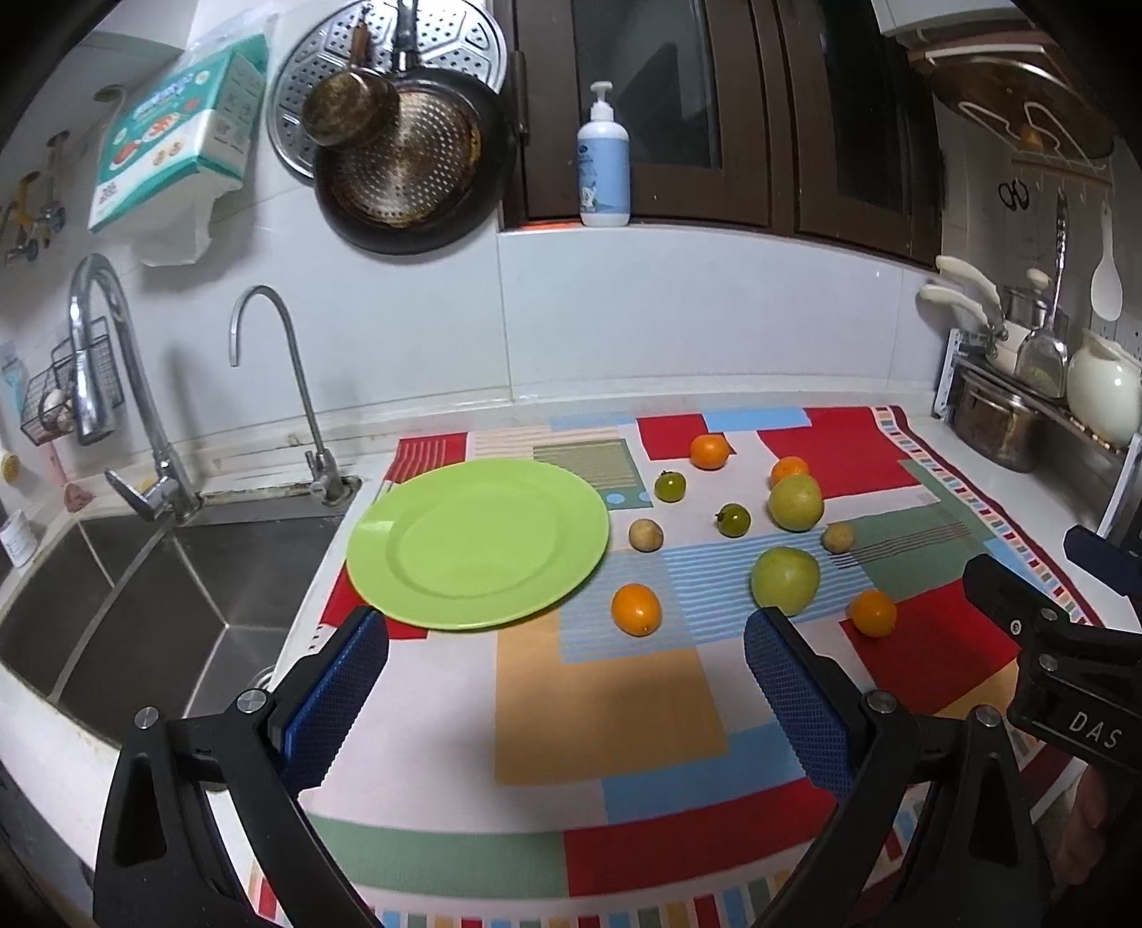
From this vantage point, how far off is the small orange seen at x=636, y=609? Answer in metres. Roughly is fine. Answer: It's about 0.27 m away.
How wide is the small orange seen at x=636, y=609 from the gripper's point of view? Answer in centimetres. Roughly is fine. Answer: About 3 cm.
